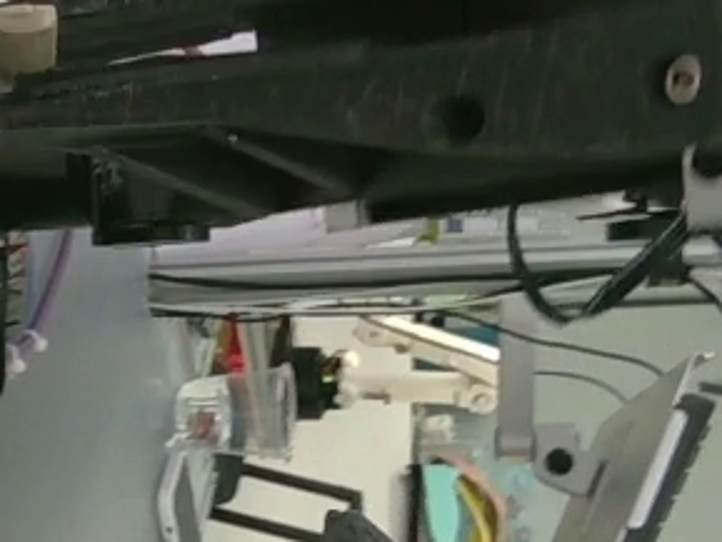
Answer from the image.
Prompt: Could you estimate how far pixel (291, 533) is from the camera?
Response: 219 cm

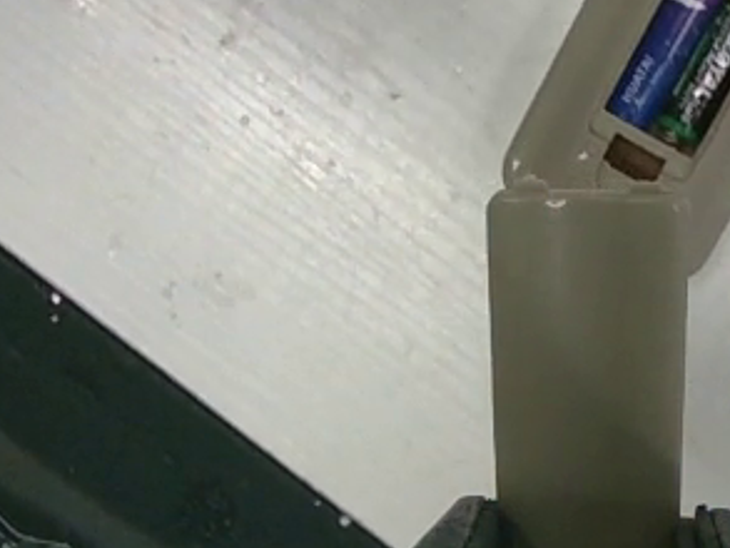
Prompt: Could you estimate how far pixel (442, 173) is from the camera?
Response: 25 cm

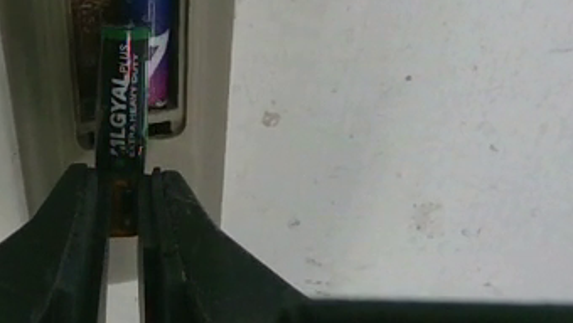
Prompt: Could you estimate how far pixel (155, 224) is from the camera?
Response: 11 cm

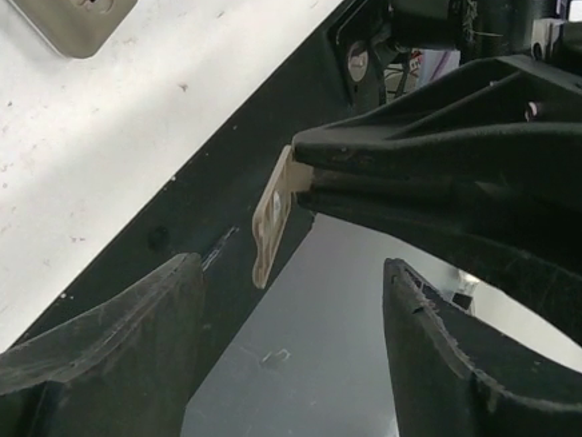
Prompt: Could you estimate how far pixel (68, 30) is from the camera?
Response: 24 cm

